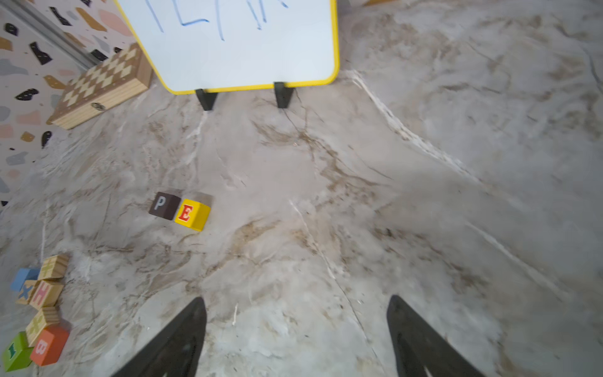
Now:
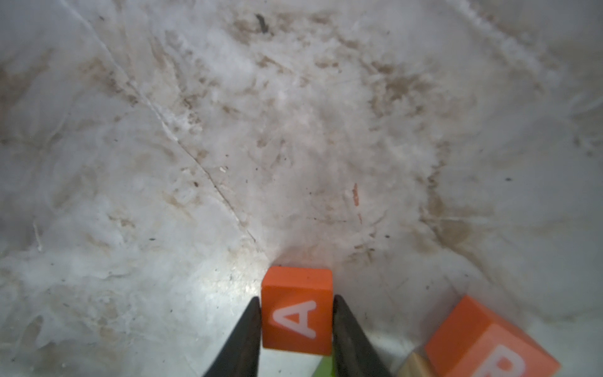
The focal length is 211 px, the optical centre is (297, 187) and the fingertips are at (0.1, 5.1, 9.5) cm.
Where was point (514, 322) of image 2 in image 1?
out of view
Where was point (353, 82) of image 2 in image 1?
[440, 271]
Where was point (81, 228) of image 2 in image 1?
[263, 317]
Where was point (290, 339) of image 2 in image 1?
out of view
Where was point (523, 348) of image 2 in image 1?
out of view
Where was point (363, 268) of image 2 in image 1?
out of view
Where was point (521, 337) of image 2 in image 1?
out of view
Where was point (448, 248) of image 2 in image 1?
out of view
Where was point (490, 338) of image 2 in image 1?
out of view
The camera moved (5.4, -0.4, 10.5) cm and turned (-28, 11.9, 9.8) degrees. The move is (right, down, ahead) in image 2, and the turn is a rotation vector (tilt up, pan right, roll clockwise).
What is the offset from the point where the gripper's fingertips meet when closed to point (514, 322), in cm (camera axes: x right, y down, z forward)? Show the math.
Same point in image 1: out of view, so can't triangulate
Depth by eye ≈ 8.9 cm
Right of the camera ≈ 9.2 cm
Down from the camera ≈ 5.4 cm
Offset = (right, down, depth) − fingertips = (9.2, 5.4, 8.9) − (0.1, 5.1, 9.5) = (9.1, 0.3, -0.6) cm
Between the fingers? no
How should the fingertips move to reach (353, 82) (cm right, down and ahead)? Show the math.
Same point in image 1: (440, 271)
Lens distortion: small, but non-square pixels can throw off triangulation
Depth by eye ≈ 8.7 cm
Right of the camera ≈ 2.3 cm
Down from the camera ≈ -4.0 cm
Offset = (right, down, depth) − fingertips = (2.3, -4.0, 8.7) − (0.1, 5.1, 9.5) = (2.2, -9.1, -0.8) cm
Between the fingers? no
